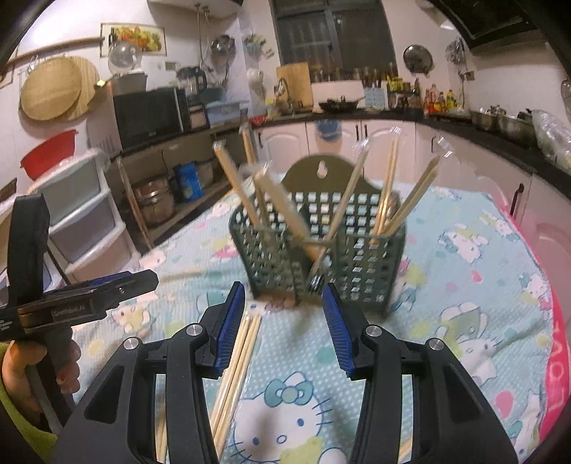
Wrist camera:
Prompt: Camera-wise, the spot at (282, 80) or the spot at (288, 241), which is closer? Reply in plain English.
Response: Comparing the spot at (282, 80) and the spot at (288, 241), the smaller distance from the camera belongs to the spot at (288, 241).

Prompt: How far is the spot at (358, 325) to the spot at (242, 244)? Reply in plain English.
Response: The distance separating the spot at (358, 325) and the spot at (242, 244) is roughly 18.1cm.

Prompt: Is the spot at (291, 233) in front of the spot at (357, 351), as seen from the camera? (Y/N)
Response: N.

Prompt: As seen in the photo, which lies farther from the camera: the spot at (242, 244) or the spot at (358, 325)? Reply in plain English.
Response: In this photo, of the spot at (242, 244) and the spot at (358, 325), the more distant one is the spot at (242, 244).

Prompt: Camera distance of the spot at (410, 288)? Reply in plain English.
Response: The camera's distance to the spot at (410, 288) comes out to 24.2cm.

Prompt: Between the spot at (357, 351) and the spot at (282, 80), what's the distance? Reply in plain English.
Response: Measured point to point, the spot at (357, 351) and the spot at (282, 80) are 202.2cm apart.

